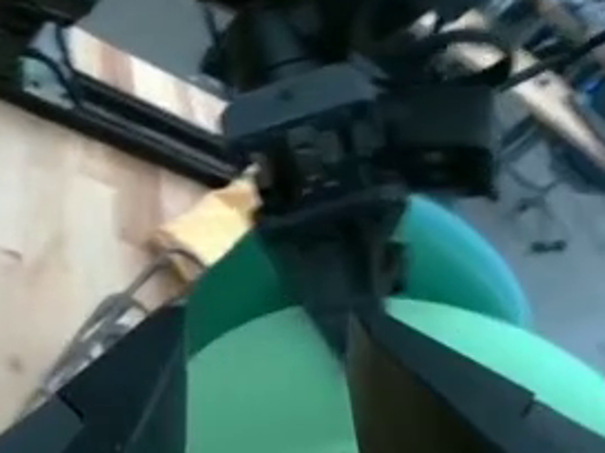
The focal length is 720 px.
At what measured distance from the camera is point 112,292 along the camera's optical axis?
1.840 feet

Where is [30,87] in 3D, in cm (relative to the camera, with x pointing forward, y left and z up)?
(61.7, 24.6, 12.5)

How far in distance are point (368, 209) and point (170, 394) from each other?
8.41 inches

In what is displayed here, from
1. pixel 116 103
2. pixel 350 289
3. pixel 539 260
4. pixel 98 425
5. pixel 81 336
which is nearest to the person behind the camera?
pixel 98 425

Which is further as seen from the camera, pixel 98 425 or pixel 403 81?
pixel 403 81

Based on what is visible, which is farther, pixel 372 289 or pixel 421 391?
pixel 372 289

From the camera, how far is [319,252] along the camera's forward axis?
296mm

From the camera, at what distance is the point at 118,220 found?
0.620 m

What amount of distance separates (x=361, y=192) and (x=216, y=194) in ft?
1.462

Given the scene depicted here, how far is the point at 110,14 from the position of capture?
2.507 meters

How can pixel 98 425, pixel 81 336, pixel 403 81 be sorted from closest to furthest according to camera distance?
pixel 98 425 → pixel 403 81 → pixel 81 336

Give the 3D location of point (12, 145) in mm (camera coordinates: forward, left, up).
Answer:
(583, 248, 69)

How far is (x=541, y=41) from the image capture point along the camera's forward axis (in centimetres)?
340.9

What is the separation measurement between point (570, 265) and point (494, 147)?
4039 millimetres

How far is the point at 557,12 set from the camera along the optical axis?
10.839ft

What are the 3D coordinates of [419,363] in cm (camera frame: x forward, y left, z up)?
(8.6, -1.3, -1.6)

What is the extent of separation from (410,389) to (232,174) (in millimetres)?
701

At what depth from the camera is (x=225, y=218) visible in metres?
0.692

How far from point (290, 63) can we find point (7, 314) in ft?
0.900

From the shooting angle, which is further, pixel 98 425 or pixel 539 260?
pixel 539 260

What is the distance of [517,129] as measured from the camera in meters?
3.229

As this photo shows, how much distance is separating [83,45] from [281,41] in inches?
18.88

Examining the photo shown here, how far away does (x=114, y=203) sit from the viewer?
0.630 m
